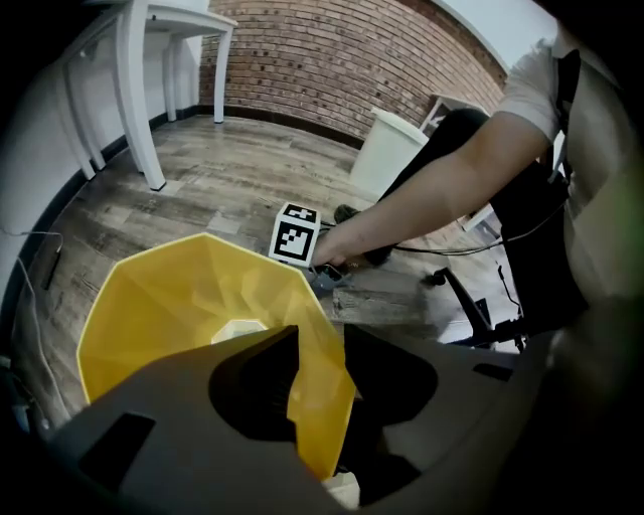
The depth of the surface at 356,141 is 1.14 m.
In camera coordinates, the surface at 390,239 has a depth of 0.22 m.
The range from the camera to the surface at 240,133 is 0.79 m.
From where the picture was taken, the surface at 403,160 is about 0.66 m away.
The surface at 181,222 appears at a camera distance of 0.39 m.
The distance from the camera to the surface at 237,131 is 0.80 m.
